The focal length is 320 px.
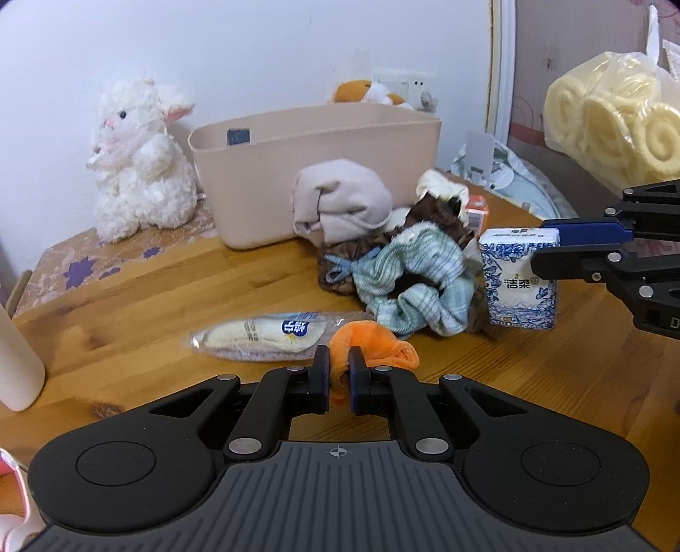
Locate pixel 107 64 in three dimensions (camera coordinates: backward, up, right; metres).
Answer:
(-0.305, 0.335, -0.360)

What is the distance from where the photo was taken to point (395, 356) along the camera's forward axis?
16.3cm

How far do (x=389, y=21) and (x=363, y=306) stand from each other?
1.957 ft

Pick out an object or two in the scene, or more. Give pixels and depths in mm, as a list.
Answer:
- orange cloth roll (374, 348): 161 mm
- table (127, 305): 272 mm

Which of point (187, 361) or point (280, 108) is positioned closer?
point (187, 361)

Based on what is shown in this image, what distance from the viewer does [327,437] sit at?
17.3cm

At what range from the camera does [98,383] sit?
195 mm

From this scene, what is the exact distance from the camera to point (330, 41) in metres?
0.465

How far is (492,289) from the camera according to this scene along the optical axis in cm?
17.4

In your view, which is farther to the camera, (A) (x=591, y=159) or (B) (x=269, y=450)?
(A) (x=591, y=159)

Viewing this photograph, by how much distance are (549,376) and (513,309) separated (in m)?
0.079

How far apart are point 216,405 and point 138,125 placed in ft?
1.323

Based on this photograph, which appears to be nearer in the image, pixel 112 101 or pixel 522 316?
pixel 522 316

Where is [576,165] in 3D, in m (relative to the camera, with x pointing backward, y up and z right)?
(-0.574, 0.278, 0.574)

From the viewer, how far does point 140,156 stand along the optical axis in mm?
326

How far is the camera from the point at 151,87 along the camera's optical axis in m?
0.324

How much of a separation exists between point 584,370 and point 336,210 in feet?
0.789

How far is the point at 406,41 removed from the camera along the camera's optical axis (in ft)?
1.723
